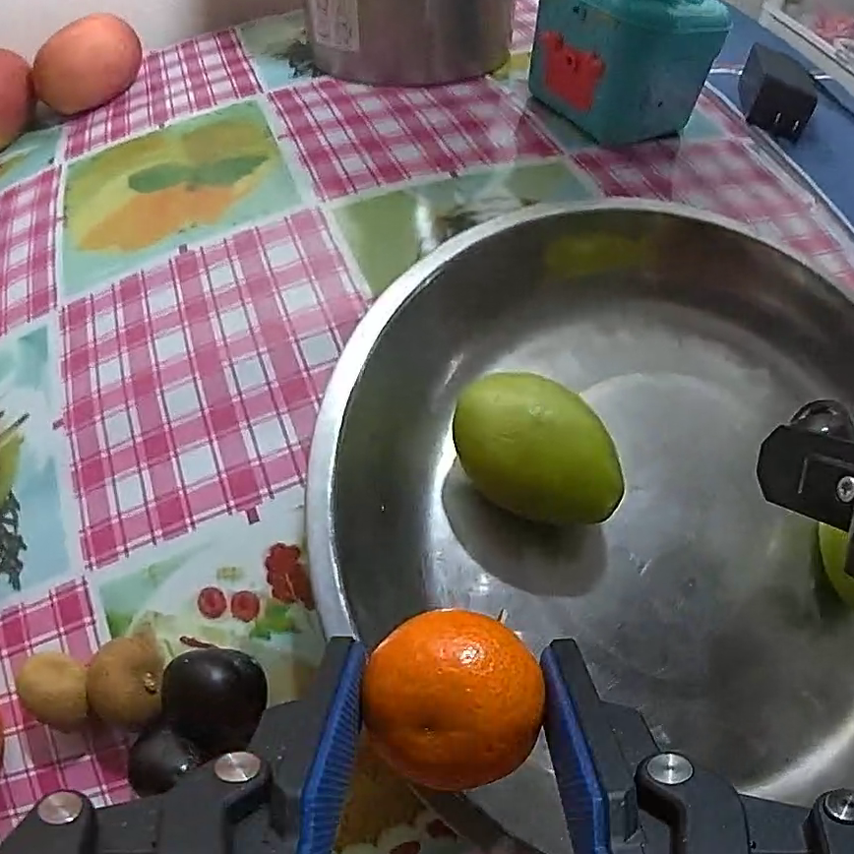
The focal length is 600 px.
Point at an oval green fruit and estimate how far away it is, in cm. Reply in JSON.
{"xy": [536, 459], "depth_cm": 15.9}
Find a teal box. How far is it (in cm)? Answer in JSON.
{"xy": [623, 47], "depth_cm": 20.5}
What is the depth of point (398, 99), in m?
0.272
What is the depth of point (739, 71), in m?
0.321
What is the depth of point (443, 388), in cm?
19.3
